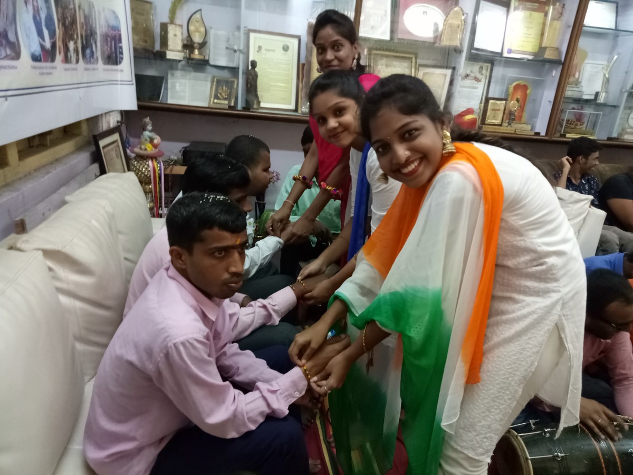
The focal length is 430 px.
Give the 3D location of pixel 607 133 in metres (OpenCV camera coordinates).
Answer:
(2.43, -0.87, 3.56)

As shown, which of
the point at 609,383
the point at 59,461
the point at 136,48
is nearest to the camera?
the point at 59,461

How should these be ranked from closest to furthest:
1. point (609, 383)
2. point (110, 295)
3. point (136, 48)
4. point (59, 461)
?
point (59, 461), point (110, 295), point (609, 383), point (136, 48)

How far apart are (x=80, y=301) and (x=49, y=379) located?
0.99ft

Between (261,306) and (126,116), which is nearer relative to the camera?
(261,306)

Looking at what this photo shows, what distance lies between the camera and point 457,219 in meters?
0.86

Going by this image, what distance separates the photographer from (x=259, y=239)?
2324 millimetres

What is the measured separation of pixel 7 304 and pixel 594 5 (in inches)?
161

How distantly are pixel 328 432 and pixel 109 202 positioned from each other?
3.89 ft

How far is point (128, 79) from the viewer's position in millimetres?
2377

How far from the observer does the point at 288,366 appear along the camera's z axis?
4.54 feet

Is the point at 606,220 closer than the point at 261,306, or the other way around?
the point at 261,306

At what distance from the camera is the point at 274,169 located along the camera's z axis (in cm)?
318

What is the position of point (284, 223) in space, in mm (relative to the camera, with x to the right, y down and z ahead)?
(-151, -65, 1983)

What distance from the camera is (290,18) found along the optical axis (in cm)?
286

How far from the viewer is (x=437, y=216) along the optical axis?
2.85 feet

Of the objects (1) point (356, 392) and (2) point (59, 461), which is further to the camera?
(1) point (356, 392)

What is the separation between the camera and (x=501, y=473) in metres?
1.34

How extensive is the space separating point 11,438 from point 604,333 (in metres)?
1.68

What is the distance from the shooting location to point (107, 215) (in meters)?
1.43

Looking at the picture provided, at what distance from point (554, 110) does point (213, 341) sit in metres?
3.14

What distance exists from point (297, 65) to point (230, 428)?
2.50 metres

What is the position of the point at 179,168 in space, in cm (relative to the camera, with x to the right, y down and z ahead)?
(-85, -43, 264)
